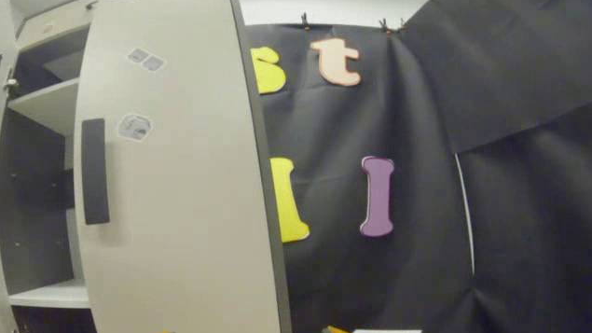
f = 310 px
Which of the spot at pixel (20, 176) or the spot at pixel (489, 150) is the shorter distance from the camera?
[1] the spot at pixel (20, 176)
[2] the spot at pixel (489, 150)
[1]
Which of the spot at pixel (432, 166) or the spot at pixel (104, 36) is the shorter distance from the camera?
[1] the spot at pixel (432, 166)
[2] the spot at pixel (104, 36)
[2]
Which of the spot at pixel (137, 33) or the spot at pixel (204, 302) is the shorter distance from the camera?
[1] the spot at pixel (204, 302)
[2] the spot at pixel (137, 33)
[1]
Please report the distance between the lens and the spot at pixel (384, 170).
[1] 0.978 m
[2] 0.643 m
[1]
